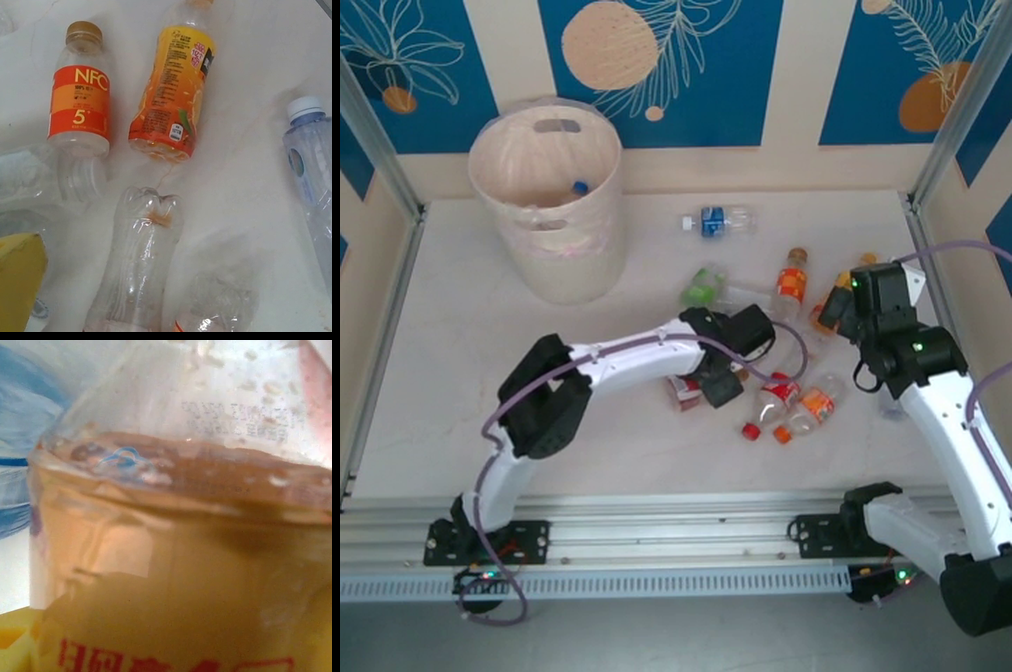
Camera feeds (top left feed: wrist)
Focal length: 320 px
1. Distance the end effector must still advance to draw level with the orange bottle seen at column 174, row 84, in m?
Approx. 0.220 m.
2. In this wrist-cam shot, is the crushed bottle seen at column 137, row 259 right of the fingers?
no
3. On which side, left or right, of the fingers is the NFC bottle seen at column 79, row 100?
I'm going with left.
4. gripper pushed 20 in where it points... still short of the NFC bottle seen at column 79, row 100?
no
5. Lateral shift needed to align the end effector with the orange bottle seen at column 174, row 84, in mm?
That's 24 mm to the left.
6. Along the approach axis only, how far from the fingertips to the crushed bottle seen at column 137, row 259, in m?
Still 0.117 m.
